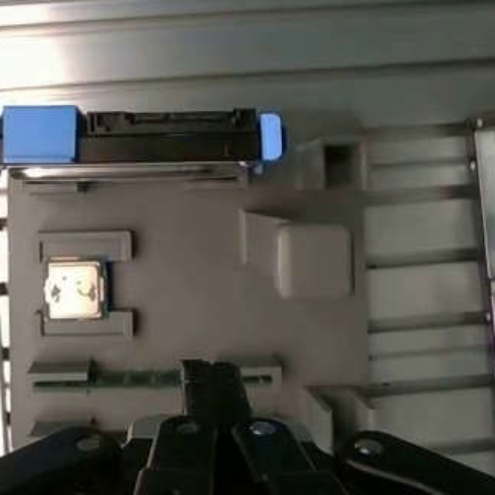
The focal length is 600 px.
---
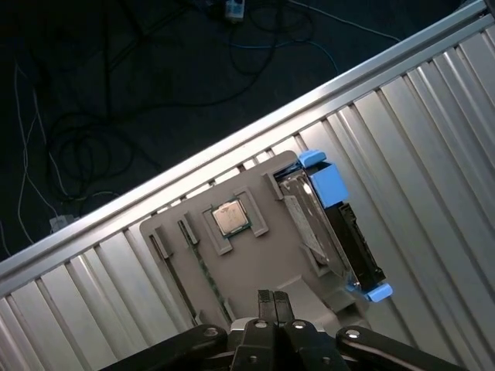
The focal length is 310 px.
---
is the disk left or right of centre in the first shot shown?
left
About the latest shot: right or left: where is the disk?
right
